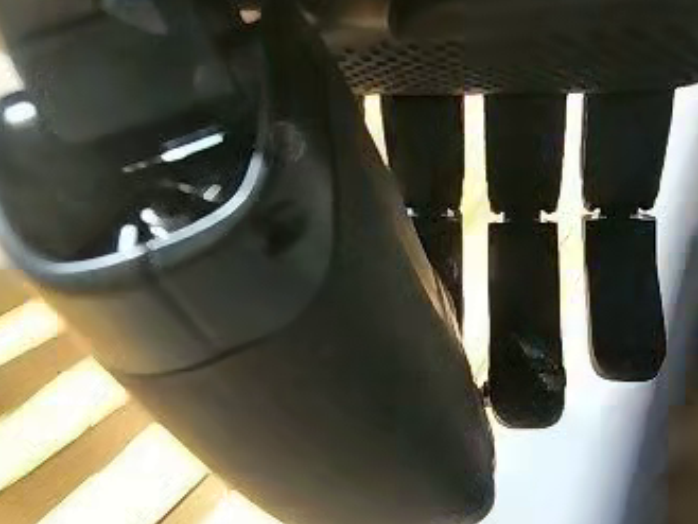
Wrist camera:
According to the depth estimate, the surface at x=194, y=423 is 7 centimeters from the camera.
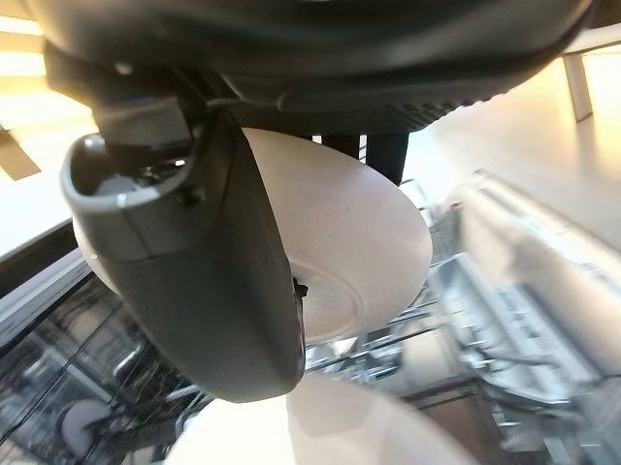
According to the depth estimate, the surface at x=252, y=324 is 6 centimeters from the camera.
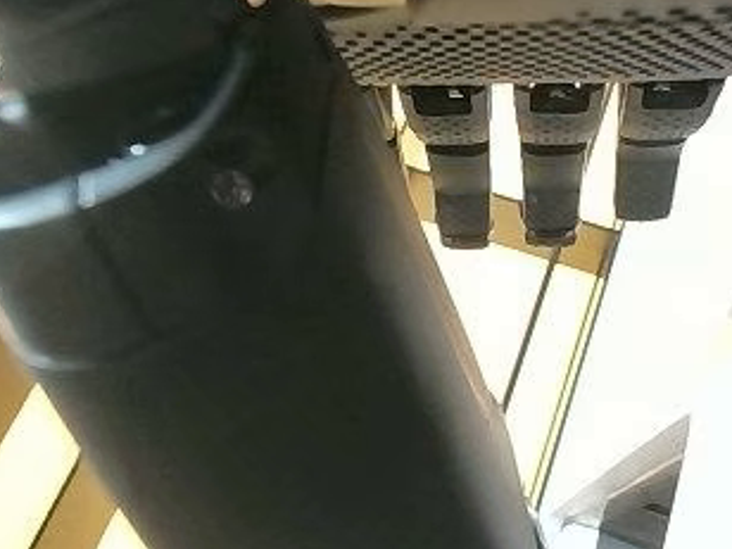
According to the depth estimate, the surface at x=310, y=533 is 6 centimeters from the camera.
